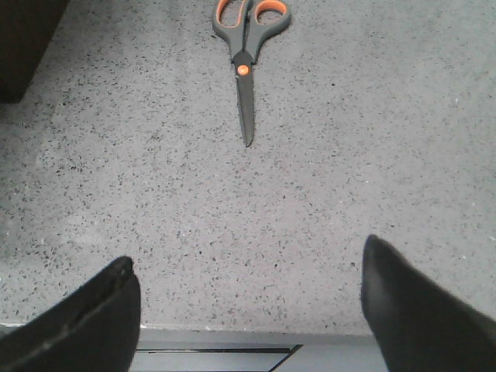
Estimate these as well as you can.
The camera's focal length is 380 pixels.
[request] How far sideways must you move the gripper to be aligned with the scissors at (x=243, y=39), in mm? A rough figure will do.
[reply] left 7 mm
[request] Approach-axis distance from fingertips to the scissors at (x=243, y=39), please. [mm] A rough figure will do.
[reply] ~291 mm
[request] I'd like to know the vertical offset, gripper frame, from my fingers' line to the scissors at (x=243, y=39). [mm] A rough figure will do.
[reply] up 66 mm
